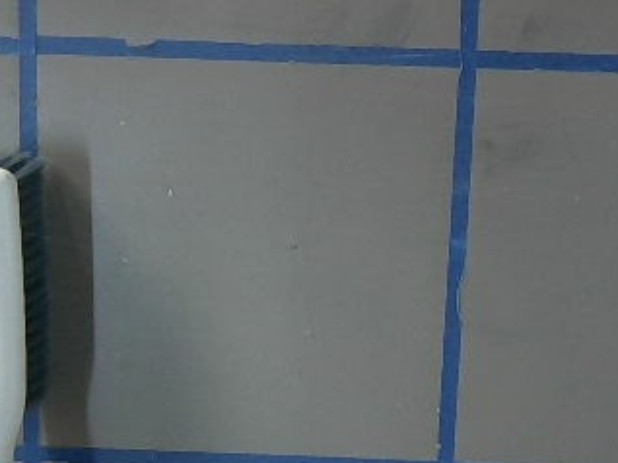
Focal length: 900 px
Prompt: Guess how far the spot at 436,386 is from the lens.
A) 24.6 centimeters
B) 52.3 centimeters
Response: B

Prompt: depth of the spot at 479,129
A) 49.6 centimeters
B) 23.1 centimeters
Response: A

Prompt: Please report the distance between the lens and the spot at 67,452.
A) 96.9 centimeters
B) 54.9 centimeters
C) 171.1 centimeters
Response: B

